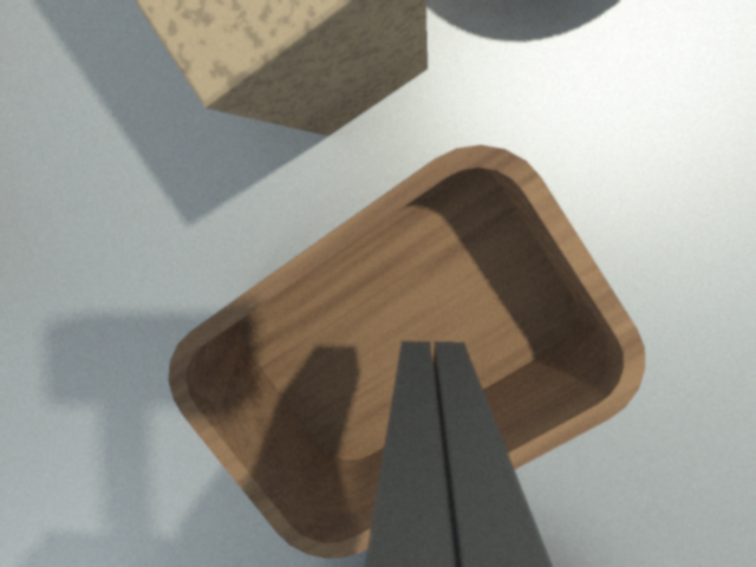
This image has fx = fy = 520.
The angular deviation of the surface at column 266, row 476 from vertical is 0 degrees.
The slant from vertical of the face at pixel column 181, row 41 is 90 degrees.
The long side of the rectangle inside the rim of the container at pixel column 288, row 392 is 125 millimeters.
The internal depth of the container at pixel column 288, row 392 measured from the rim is 52 millimeters.
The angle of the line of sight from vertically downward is 14 degrees.
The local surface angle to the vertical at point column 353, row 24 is 0 degrees.
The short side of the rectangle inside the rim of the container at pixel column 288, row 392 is 84 millimeters.
